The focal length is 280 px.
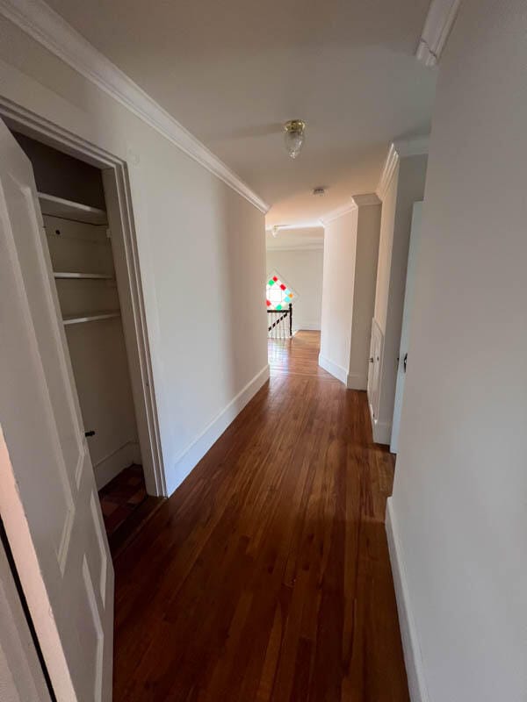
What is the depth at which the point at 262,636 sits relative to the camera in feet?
3.84

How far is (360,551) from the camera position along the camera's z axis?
1.53m

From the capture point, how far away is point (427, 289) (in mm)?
1142

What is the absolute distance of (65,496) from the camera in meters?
0.82

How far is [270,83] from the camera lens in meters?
1.35

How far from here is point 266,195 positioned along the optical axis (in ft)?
10.2

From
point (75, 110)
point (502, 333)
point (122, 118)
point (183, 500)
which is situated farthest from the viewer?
point (183, 500)

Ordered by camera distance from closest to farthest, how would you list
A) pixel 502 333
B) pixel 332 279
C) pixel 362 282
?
pixel 502 333 → pixel 362 282 → pixel 332 279

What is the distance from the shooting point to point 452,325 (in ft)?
2.86

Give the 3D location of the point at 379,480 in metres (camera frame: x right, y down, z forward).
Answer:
(0.85, 0.96, 2.07)

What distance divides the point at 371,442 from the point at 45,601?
2456mm

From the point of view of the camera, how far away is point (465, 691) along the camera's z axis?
0.66 metres

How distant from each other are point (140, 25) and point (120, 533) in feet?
7.89

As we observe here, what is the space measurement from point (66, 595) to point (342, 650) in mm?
1087

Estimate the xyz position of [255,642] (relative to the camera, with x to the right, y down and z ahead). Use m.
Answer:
(-0.03, 1.20, 1.15)

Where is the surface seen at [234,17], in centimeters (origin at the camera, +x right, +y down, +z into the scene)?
(-10, -121, 101)

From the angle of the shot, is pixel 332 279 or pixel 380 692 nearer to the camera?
pixel 380 692

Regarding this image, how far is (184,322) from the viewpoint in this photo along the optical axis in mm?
2027

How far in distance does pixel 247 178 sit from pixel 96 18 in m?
1.70

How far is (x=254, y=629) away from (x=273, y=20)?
94.7 inches

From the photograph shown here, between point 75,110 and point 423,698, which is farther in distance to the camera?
point 75,110

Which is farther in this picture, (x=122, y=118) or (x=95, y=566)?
(x=122, y=118)

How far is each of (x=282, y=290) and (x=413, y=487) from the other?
7630mm
